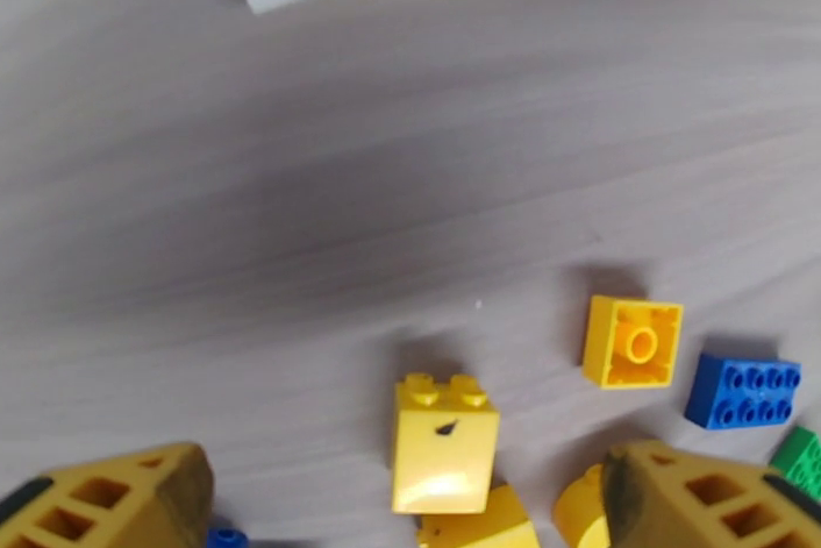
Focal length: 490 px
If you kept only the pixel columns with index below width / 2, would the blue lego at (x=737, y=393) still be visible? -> no
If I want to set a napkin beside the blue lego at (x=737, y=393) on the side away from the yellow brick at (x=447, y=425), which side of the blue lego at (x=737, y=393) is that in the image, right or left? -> right
